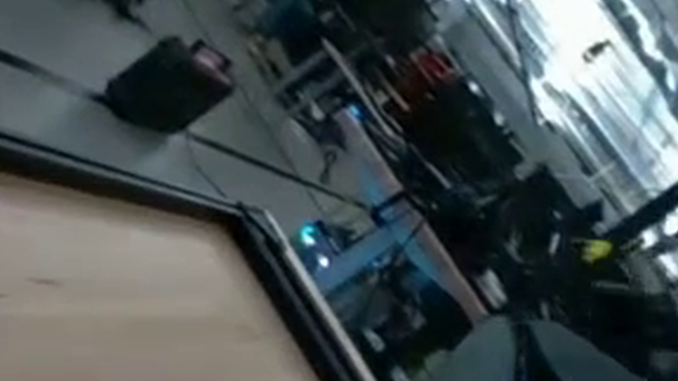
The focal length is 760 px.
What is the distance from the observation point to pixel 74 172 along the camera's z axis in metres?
0.610

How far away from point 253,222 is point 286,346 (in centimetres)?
17.1

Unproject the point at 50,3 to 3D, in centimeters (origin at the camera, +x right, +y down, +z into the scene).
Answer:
(-129.9, -85.2, 372.4)

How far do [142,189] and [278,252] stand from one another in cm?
24.2

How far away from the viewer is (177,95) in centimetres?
357.0

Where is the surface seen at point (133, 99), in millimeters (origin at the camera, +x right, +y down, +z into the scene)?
(-884, -392, 3507)

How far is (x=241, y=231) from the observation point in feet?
2.848

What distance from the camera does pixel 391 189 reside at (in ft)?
7.948

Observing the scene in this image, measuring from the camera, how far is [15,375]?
42.5 centimetres

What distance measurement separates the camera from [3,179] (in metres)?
0.546

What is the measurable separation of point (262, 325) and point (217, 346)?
4.54 inches

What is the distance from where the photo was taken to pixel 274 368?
2.346ft

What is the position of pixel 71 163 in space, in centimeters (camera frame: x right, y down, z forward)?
(-19.7, -1.9, 60.3)

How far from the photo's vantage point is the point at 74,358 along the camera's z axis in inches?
18.73

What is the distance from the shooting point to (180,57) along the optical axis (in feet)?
11.405
